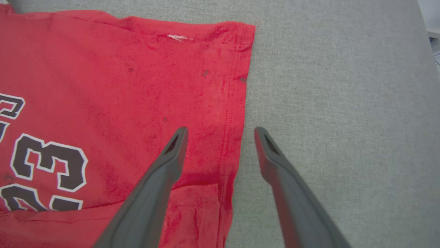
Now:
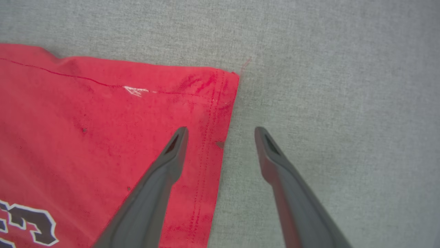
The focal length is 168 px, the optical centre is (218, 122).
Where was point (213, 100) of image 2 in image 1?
[236, 45]
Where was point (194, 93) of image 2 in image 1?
[220, 41]
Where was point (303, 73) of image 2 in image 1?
[301, 32]
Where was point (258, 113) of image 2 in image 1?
[271, 59]
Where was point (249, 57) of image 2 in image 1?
[259, 22]
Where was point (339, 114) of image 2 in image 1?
[334, 61]
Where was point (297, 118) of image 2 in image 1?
[301, 63]
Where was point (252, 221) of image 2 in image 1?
hidden
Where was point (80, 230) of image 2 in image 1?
[109, 165]
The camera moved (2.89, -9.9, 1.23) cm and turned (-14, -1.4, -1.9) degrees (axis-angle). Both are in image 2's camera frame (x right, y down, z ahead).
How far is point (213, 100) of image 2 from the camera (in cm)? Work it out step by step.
In image 1: (236, 45)
Lens distortion: small
With the camera's turn undone = (236, 45) rotated by (14, 1.4, 1.9) degrees = (247, -12)
Parallax in y = -12 - 100 = -112 px
Pixels from centre = -12 - 122 = -134 px
Depth = (focal length × move down - pixels from centre × move ahead) / parallax = (168 × (-9.9) - (-134) × 1.23) / (-112) = (-1663.2 - (-164.82)) / (-112) = -1498.38 / (-112) = 13.4 cm
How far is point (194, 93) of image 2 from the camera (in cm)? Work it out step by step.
In image 1: (220, 41)
Lens distortion: small
With the camera's turn undone = (220, 41) rotated by (14, 1.4, 1.9) degrees = (229, -18)
Parallax in y = -18 - 93 = -111 px
Pixels from centre = -18 - 122 = -140 px
Depth = (focal length × move down - pixels from centre × move ahead) / parallax = (168 × (-9.9) - (-140) × 1.23) / (-111) = (-1663.2 - (-172.2)) / (-111) = -1491 / (-111) = 13.4 cm
